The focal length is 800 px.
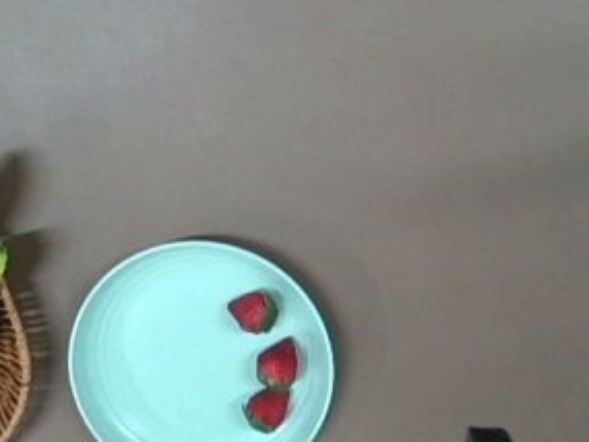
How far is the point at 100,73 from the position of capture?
57.8 cm

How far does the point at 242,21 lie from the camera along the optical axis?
1.851 ft

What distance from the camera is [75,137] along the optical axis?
590mm

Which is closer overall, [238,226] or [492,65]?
[492,65]

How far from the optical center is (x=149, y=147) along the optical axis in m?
0.589

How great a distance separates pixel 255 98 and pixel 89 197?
14.6cm

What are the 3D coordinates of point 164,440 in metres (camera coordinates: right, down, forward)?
(-0.102, 0.171, 0.635)

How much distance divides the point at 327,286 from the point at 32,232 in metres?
0.228

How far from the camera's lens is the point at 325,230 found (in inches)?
23.51

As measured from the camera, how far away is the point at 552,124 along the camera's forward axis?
57.0cm

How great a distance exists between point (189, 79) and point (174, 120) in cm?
3.2

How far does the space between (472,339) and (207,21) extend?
1.006 ft

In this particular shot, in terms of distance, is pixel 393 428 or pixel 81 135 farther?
pixel 393 428

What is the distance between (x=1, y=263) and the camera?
562 mm

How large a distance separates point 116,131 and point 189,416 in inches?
8.98

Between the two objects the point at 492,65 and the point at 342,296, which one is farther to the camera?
the point at 342,296

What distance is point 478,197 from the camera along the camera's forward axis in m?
0.585

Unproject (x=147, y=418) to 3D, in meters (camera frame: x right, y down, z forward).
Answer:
(-0.115, 0.153, 0.633)

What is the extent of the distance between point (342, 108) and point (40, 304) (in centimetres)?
27.8

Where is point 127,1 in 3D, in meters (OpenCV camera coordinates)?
(-0.120, -0.158, 0.565)

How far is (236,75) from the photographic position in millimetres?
573
